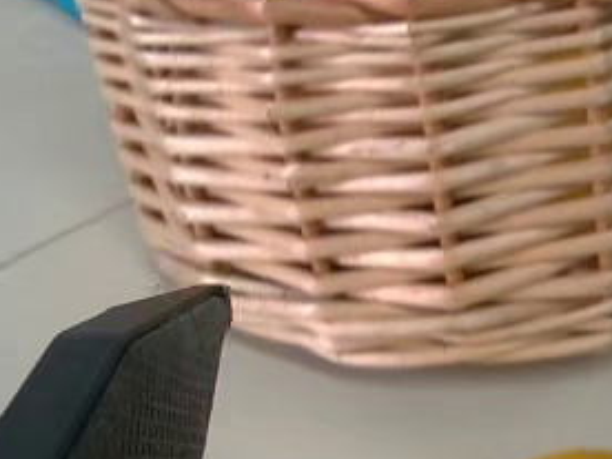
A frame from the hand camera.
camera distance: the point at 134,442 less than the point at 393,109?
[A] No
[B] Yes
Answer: B
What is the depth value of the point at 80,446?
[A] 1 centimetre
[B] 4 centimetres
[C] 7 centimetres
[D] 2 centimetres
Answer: C
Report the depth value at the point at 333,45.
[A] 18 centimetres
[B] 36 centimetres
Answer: A
